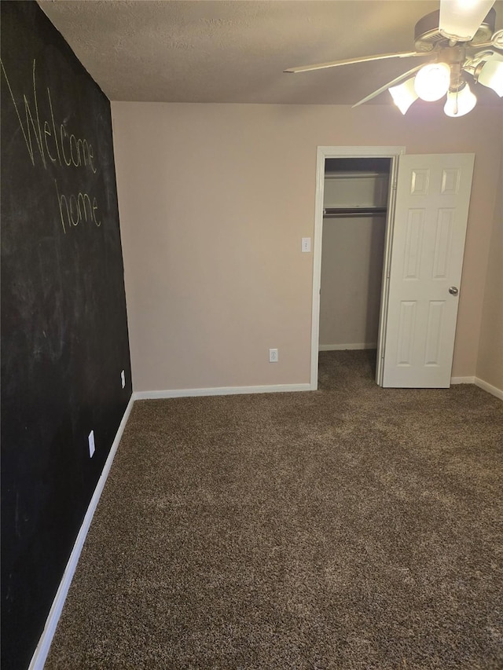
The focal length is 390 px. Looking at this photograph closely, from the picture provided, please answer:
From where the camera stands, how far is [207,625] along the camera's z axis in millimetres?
1489

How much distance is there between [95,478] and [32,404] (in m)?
0.97

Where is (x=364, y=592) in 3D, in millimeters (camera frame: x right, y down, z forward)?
(463, 1059, 1619)

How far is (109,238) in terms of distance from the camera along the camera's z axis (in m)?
2.82

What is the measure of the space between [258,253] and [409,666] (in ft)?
9.10

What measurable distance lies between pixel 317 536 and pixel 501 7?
103 inches

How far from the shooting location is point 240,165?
10.5 feet

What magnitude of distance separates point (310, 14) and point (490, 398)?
3.19 metres

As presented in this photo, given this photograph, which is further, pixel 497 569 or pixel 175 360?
pixel 175 360

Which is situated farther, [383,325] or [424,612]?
[383,325]

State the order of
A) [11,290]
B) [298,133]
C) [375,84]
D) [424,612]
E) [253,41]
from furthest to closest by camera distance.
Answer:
1. [298,133]
2. [375,84]
3. [253,41]
4. [424,612]
5. [11,290]

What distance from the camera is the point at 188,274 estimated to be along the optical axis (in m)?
3.36

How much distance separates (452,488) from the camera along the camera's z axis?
2.27 m

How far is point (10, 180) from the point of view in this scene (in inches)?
52.1

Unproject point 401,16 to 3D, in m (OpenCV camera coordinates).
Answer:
(0.68, -1.44, 1.79)

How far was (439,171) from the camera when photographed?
327cm

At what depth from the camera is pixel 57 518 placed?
5.33ft

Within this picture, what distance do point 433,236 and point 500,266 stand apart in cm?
63

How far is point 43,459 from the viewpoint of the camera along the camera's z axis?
1.51 m

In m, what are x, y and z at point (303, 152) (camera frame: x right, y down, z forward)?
(0.43, -1.49, 3.22)

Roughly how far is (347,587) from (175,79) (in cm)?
298

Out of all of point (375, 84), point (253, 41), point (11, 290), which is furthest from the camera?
point (375, 84)

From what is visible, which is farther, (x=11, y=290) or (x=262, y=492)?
(x=262, y=492)
